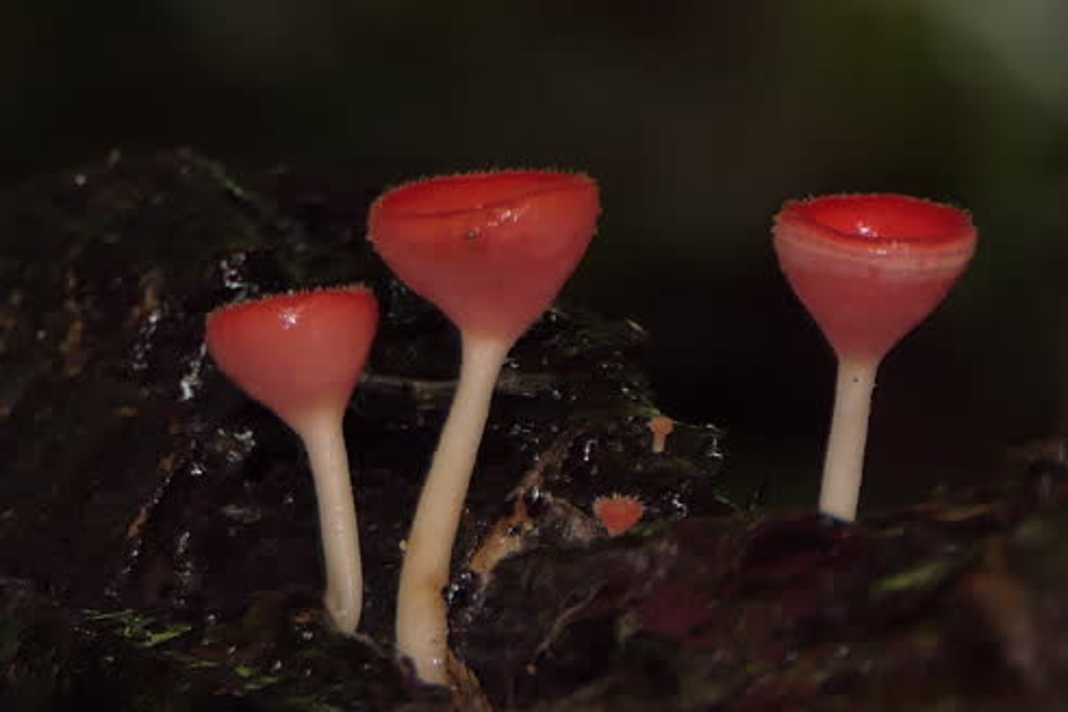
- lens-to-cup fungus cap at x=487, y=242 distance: 0.15 metres.
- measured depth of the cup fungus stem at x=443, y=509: 0.16 metres.
